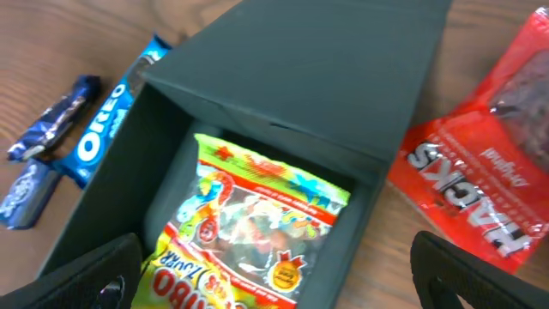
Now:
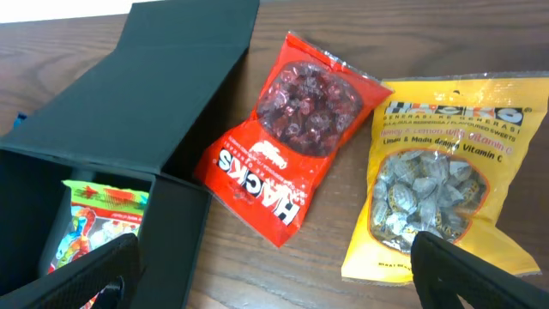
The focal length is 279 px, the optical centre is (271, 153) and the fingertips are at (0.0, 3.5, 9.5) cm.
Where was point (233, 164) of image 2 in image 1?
[437, 164]
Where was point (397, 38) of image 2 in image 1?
out of view
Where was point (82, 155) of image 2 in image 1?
[264, 114]
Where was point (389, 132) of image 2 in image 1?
out of view
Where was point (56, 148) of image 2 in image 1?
[222, 96]
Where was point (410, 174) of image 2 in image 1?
out of view
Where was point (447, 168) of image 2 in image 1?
out of view
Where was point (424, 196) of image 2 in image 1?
out of view
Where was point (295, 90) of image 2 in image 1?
out of view
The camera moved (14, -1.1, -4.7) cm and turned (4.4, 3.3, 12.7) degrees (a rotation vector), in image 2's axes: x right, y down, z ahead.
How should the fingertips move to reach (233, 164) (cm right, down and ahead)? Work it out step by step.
Match in image 1: (437, 164)
Lens distortion: small
Corrected for the turn = (437, 164) rotated by (-4.4, -3.3, -12.7) degrees = (417, 151)
Parallax in x = 417 - 233 = 184 px
Pixels from centre = 417 - 271 = 146 px
Depth = (focal length * move right - pixels from centre * move ahead) / parallax = (279 * 14 - 146 * (-4.7)) / 184 = (3906 - (-686.2)) / 184 = 4592.2 / 184 = 25.0 cm
Right of the camera = (x - centre x) * depth / focal length = (233 - 271) * 25.0 / 279 = -3.4 cm
Down from the camera = (y - centre y) * depth / focal length = (164 - 153) * 25.0 / 279 = 1.0 cm
Offset = (right, down, depth) - fingertips = (-3.4, 1.0, 25.0) - (0.0, 3.5, 9.5) = (-3.4, -2.5, 15.5) cm
Between the fingers? no
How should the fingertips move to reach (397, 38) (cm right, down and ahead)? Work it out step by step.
Match in image 1: out of view, so can't triangulate
Depth by eye ≈ 26.2 cm
Right of the camera = (x - centre x) * depth / focal length = (397 - 271) * 26.2 / 279 = 11.8 cm
Down from the camera = (y - centre y) * depth / focal length = (38 - 153) * 26.2 / 279 = -10.8 cm
Offset = (right, down, depth) - fingertips = (11.8, -10.8, 26.2) - (0.0, 3.5, 9.5) = (11.8, -14.3, 16.7) cm
Between the fingers? no
